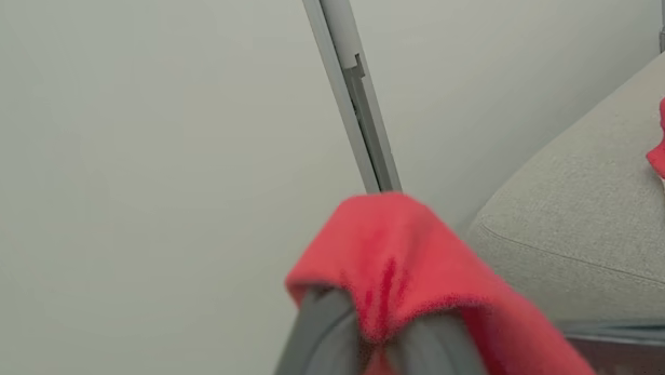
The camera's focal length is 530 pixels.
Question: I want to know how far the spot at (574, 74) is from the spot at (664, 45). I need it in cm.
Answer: 51.0

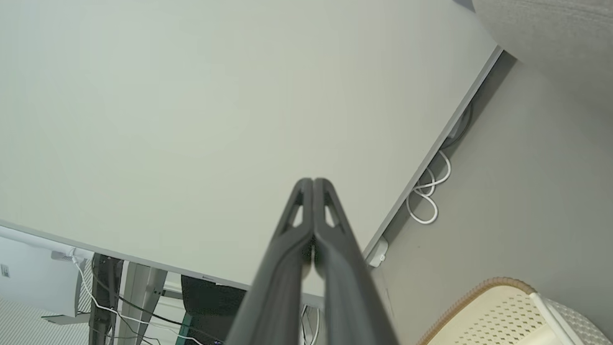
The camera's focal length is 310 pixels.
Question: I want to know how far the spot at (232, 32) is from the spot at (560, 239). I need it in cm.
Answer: 71.7

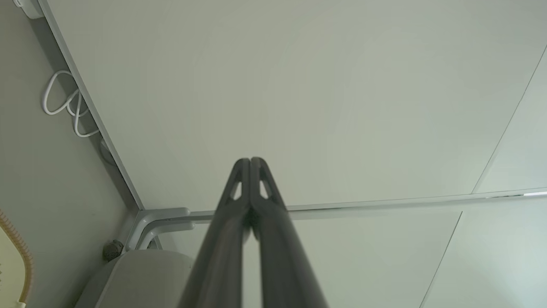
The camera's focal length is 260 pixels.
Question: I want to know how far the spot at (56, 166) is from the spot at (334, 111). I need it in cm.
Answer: 73.9

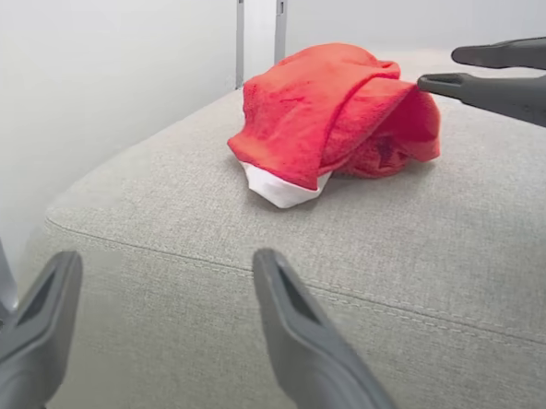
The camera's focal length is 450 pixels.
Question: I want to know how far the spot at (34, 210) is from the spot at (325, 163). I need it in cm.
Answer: 56.7

